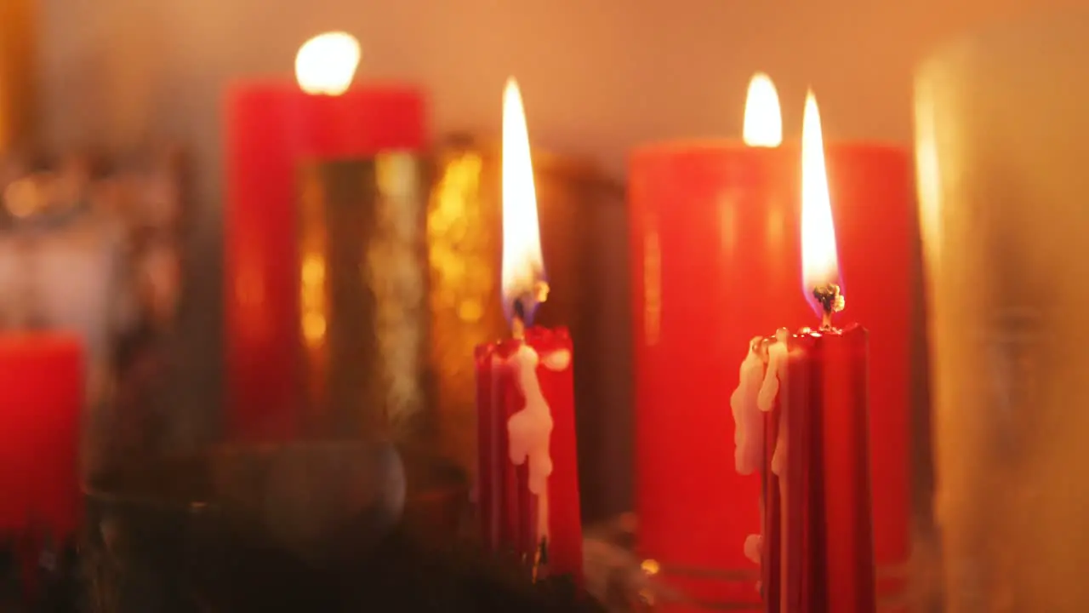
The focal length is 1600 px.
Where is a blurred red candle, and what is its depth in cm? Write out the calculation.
Location: (708, 329)
Edge pixels: (716, 598), (786, 146)
Size in the image = √((786 − 716)² + (598 − 146)²) = 457 px
Actual size ≈ 10.2 cm
Depth = focal length × actual size ÷ size in the image = 1600 × 10.2 ÷ 457 = 35.7 cm
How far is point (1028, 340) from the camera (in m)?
0.30
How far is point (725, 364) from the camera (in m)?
0.36
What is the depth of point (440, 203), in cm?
41.7
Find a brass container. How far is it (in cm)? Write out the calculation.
Location: (567, 305)
Edge pixels: (482, 140), (600, 514)
Size in the image = √((600 − 482)² + (514 − 140)²) = 392 px
Actual size ≈ 10.7 cm
Depth = focal length × actual size ÷ size in the image = 1600 × 10.7 ÷ 392 = 43.7 cm
